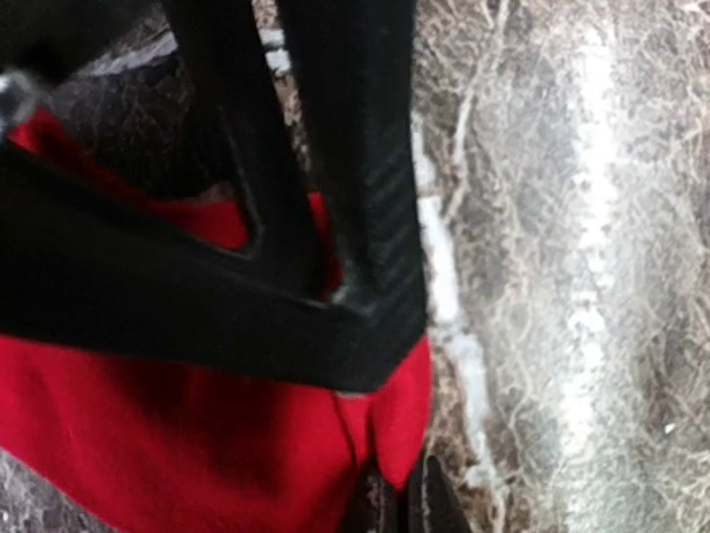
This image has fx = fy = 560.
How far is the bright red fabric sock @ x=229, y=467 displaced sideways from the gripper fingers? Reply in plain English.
3.3 cm to the left.
